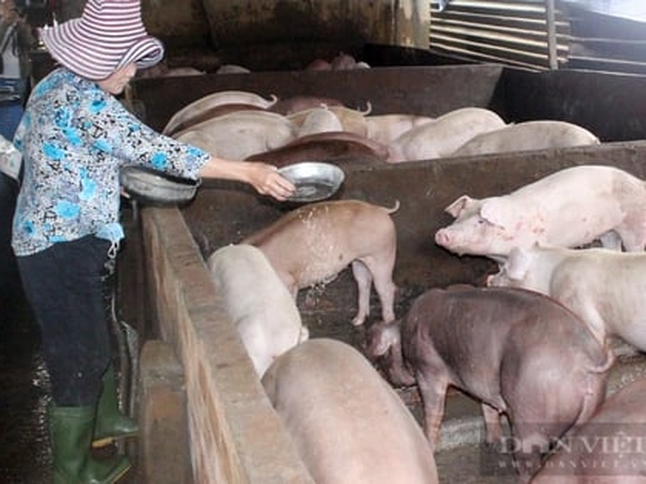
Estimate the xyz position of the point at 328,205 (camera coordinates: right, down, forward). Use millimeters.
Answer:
(27, -180, 4017)

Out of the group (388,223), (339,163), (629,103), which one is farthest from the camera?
(629,103)

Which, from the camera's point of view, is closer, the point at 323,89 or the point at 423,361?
the point at 423,361

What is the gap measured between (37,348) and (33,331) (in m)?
0.28

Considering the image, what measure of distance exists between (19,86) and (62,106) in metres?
6.86

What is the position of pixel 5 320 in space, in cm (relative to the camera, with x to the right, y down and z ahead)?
(-199, 49, 526)

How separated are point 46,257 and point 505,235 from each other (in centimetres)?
215

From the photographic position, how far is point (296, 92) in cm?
812

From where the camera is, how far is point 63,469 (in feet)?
10.3

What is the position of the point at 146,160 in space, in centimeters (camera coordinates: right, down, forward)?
(-55, -26, 262)

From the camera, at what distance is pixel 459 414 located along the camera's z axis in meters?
3.57

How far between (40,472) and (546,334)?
223 cm

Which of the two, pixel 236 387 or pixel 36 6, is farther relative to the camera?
pixel 36 6

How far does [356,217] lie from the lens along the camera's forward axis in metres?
4.00

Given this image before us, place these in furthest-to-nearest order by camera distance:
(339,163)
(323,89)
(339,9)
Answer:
(339,9)
(323,89)
(339,163)

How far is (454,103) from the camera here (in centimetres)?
789

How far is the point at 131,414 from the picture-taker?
154 inches

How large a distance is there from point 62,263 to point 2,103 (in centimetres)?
466

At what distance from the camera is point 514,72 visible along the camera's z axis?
7.67m

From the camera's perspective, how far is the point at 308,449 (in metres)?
2.02

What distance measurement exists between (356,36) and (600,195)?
375 inches

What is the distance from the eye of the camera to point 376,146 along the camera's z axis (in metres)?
5.29

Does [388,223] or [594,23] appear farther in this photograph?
[594,23]
